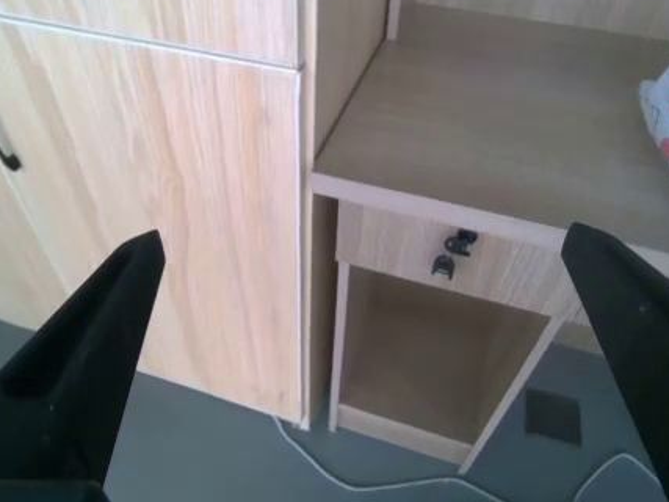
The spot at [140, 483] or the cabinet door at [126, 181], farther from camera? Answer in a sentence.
I'd go with the spot at [140, 483].
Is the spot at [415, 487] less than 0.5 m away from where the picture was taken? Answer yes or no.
No
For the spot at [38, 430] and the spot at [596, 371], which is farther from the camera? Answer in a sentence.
It's the spot at [596, 371].
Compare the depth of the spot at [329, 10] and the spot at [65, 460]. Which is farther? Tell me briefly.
Looks like the spot at [329, 10].
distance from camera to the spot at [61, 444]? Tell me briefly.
Looks like 0.080 m.
